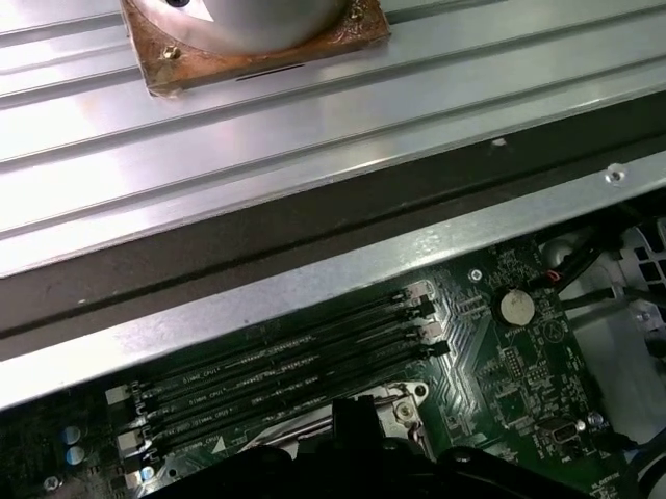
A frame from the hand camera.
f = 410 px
**how far away is the spot at pixel (276, 330) from the camera in this shot**
8.2 in.

**From the camera, how far is the spot at pixel (269, 89)?**
10.3 in.

**Please tell me the depth of the spot at pixel (240, 159) as seen from the camera.**
9.9 in.

**The spot at pixel (181, 361): more than 20 in from the lens or not?**
No.

**Depth reading at the spot at pixel (569, 376)?**
8.9 in.

**i need the depth for the spot at pixel (458, 54)**
11.2 in.

